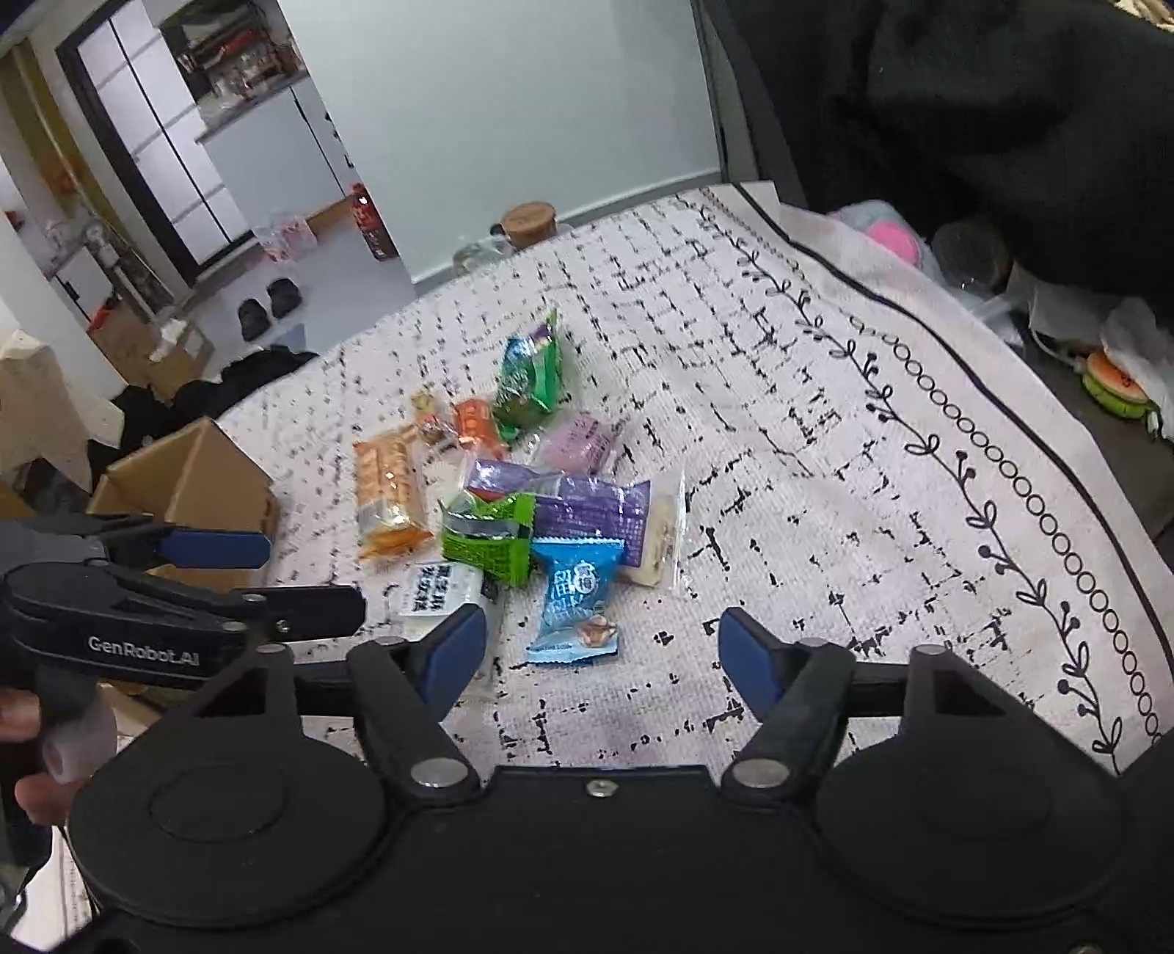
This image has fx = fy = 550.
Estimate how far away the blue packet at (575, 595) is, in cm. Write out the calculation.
True size ≈ 5.7 cm
Endpoints: (572, 662), (578, 538)
Apparent size = √((578 − 572)² + (662 − 538)²) = 124 px
Depth = focal length × true size / apparent size = 550 × 5.7 / 124 = 25.3 cm
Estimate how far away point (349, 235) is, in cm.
194.4
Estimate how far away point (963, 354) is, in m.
0.260
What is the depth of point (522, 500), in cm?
26.0
